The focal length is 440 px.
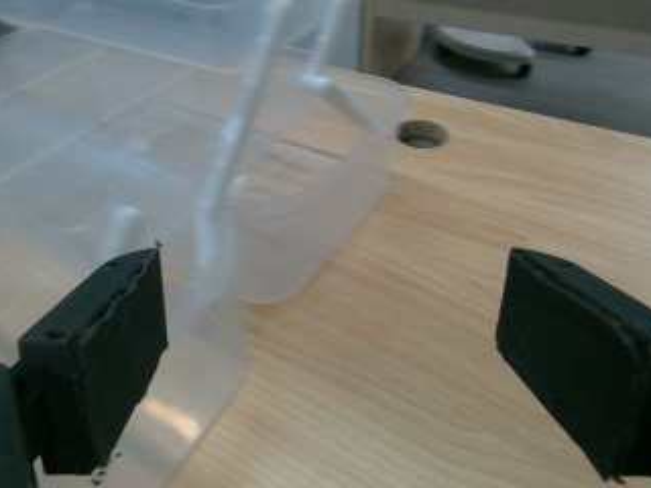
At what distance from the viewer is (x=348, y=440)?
0.226m

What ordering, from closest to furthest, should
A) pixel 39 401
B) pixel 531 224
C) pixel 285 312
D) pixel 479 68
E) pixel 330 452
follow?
pixel 39 401, pixel 330 452, pixel 285 312, pixel 531 224, pixel 479 68

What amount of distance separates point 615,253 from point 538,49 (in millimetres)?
1814

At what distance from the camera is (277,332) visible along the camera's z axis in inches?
10.64

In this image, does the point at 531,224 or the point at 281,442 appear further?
the point at 531,224

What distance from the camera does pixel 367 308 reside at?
28.4 cm

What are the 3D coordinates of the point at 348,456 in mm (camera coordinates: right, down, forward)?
(11, 106, 220)

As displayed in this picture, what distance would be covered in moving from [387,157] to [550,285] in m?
0.263

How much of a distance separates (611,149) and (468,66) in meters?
1.469

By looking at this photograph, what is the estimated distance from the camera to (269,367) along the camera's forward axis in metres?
0.254

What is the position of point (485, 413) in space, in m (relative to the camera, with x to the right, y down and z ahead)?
(0.083, 0.089, 0.236)

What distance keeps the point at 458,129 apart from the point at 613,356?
0.396 meters

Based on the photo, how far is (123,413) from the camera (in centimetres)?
7.3

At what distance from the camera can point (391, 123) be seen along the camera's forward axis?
1.020ft

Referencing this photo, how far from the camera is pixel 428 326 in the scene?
0.901 feet

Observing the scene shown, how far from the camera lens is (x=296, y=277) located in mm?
292

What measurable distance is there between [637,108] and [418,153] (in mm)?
1453

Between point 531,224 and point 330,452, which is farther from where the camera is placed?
point 531,224

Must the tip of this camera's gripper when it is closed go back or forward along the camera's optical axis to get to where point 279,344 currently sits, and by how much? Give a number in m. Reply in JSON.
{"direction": "forward", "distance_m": 0.152}

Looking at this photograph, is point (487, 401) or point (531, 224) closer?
point (487, 401)

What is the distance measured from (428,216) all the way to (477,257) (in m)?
0.050

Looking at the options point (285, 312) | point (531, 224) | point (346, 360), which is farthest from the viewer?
point (531, 224)

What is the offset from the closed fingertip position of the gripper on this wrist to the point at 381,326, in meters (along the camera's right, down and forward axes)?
(0.033, 0.044, 0.162)

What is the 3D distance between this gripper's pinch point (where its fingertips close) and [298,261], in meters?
0.179

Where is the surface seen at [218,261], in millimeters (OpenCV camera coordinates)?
(-44, 7, 178)

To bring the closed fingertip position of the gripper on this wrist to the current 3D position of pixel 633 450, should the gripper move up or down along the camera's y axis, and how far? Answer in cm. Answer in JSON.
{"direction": "down", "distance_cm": 2.5}

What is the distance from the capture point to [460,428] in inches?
9.10
